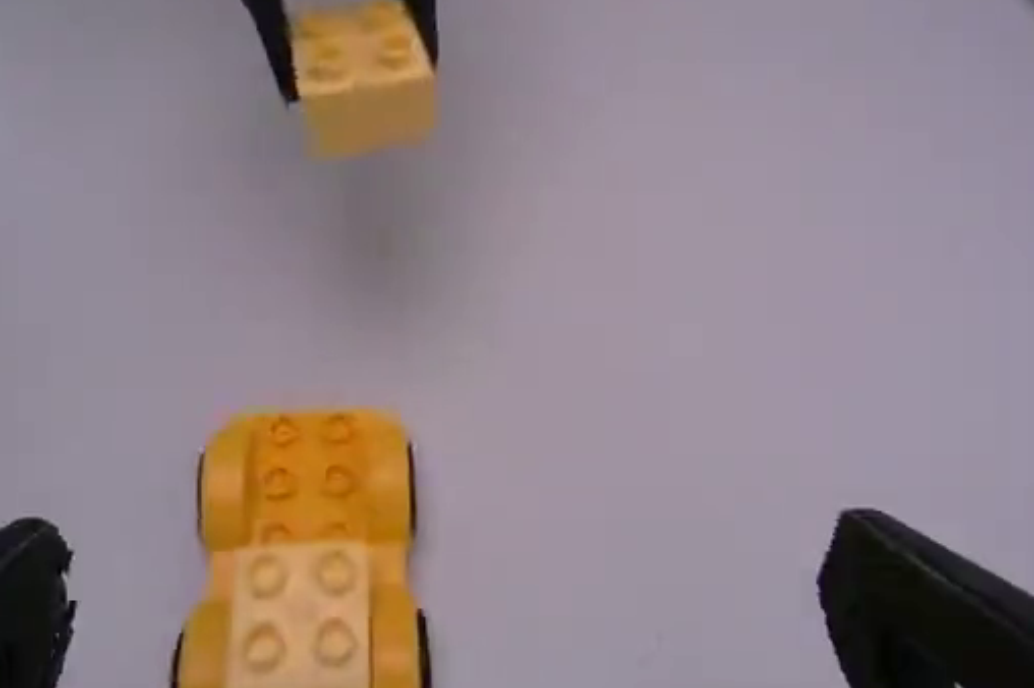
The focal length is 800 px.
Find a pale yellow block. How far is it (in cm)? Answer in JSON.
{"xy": [300, 629], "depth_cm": 18.5}
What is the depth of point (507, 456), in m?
0.258
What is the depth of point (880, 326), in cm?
30.3
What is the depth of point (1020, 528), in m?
0.255
